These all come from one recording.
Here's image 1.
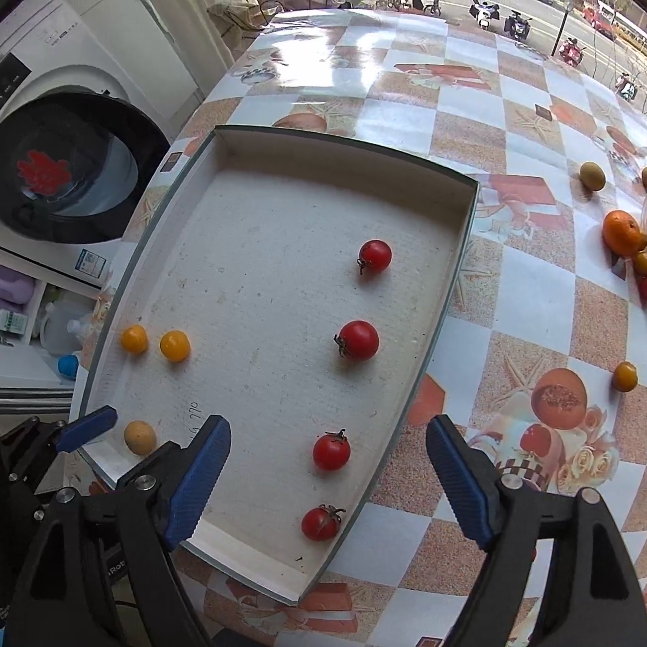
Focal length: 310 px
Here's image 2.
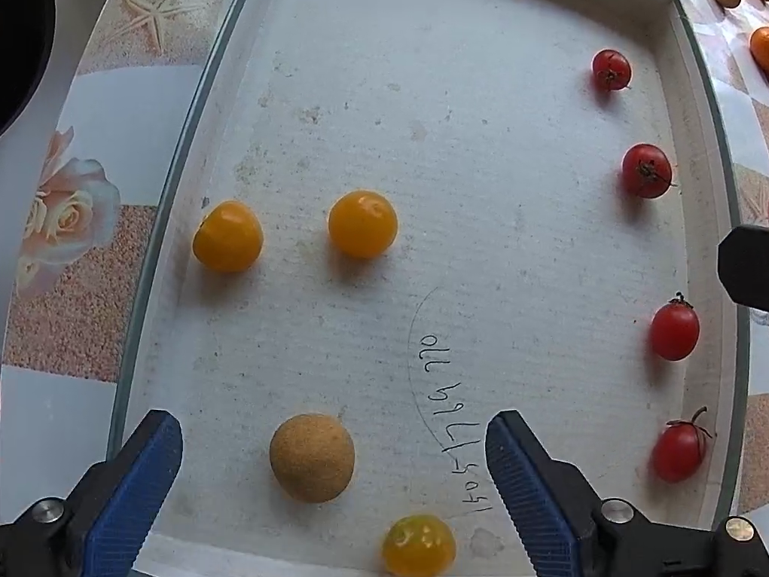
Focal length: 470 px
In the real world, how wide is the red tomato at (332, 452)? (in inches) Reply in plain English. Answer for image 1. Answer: Just about 0.9 inches.
